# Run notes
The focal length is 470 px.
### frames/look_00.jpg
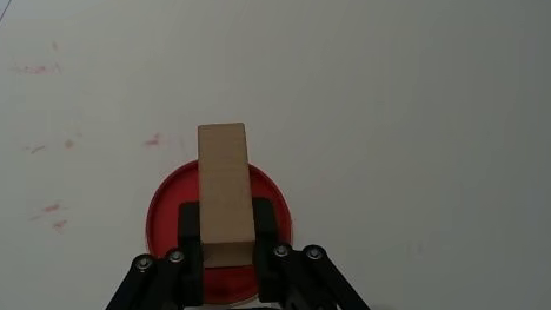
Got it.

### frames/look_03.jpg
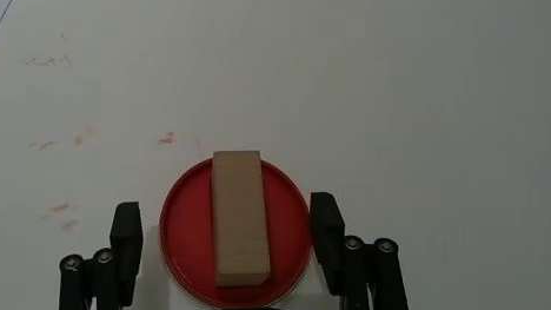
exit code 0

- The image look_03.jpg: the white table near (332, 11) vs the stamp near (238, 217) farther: The white table.
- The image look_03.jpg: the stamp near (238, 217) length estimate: 5.1 cm.
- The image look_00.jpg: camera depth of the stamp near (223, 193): 16.2 cm.
